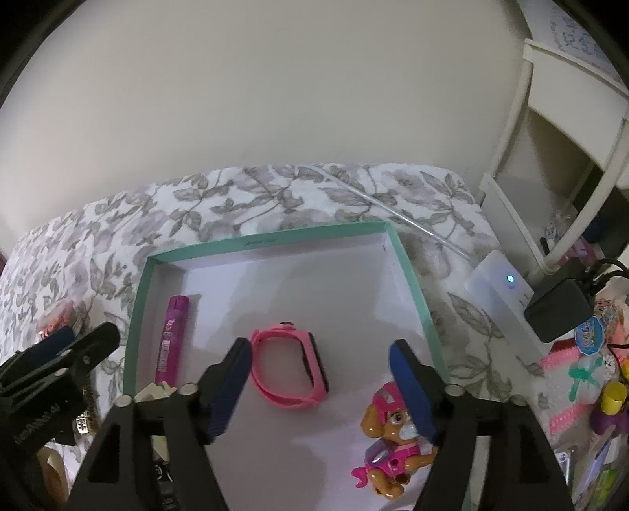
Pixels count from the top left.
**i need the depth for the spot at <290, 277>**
20.3cm

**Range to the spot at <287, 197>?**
26.6cm

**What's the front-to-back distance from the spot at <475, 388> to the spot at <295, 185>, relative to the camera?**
12.9cm

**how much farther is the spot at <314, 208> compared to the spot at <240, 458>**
13.0cm

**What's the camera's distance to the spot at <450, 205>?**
26.7cm

